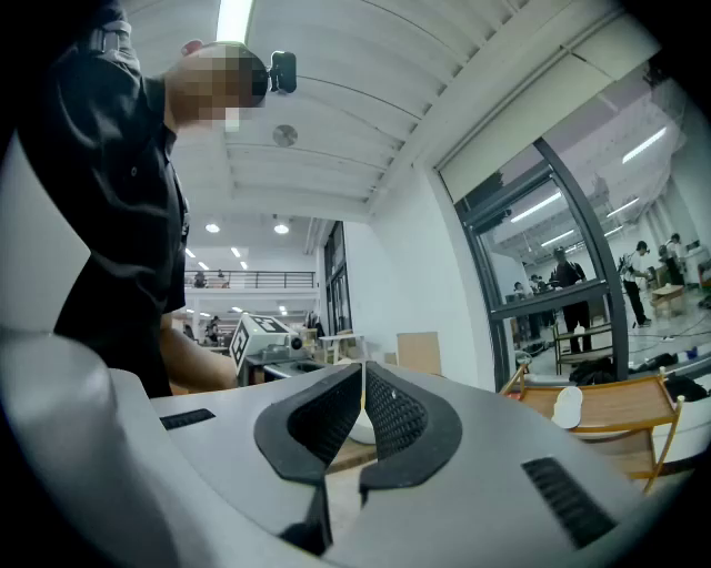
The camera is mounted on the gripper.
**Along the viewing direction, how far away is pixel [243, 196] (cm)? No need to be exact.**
~174 cm

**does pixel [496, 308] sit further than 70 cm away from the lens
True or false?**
true

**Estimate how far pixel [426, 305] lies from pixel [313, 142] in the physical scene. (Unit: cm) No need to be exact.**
~196 cm

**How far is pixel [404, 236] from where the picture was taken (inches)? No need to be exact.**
~68 in

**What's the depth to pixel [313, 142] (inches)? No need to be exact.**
~54 in

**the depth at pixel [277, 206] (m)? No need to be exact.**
~1.90 m

